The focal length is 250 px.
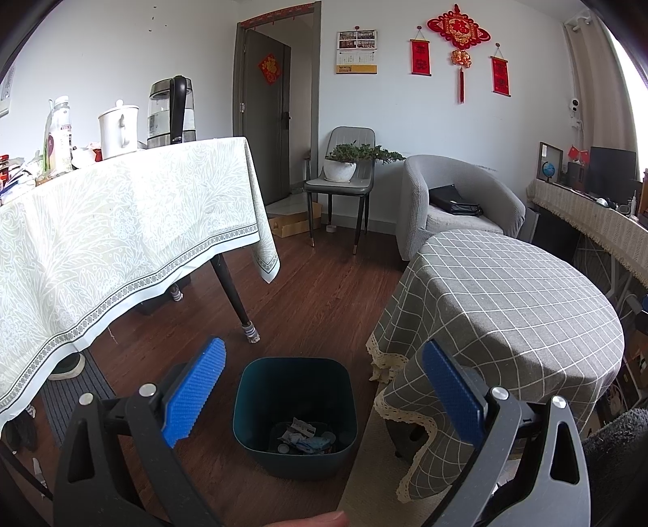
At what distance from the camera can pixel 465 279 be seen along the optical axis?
0.342m

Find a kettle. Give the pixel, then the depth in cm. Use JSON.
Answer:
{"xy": [172, 112], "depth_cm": 43.7}

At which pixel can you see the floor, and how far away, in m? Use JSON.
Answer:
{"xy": [324, 292], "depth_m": 1.229}

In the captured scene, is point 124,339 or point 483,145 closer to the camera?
point 124,339

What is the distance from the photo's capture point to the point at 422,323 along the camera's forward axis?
0.382 meters

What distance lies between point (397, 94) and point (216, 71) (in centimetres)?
155.9

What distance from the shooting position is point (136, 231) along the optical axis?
1.173 ft

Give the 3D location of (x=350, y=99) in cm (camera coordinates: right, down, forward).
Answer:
(21.3, -128.7, 156.9)

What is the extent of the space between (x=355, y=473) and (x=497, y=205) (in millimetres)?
1477

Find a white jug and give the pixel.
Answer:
(118, 130)

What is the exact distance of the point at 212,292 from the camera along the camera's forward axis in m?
1.209

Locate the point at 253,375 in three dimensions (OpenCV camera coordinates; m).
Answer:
(-0.149, 0.230, 0.490)

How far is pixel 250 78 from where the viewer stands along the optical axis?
187.9 centimetres

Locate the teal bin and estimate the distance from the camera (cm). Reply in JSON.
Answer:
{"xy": [295, 414], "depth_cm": 61.2}

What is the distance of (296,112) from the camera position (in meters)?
2.561

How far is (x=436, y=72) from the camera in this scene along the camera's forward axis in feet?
4.053

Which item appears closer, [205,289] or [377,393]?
[377,393]

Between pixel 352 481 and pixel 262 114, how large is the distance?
9.531 ft

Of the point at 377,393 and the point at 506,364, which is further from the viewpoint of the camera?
the point at 377,393

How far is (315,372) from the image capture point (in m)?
0.525

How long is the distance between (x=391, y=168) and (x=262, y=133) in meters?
1.499
